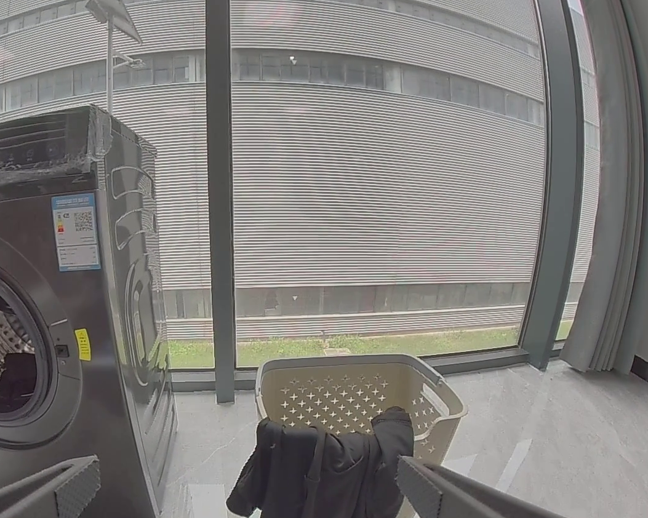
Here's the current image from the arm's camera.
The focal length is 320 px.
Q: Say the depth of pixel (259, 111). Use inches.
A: Roughly 39.3in.
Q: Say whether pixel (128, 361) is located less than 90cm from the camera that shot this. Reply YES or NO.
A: YES.
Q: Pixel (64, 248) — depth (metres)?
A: Around 0.362m.
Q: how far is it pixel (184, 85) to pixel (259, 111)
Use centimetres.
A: Roughly 26.7cm in a straight line.
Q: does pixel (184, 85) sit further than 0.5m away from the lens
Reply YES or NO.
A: YES.
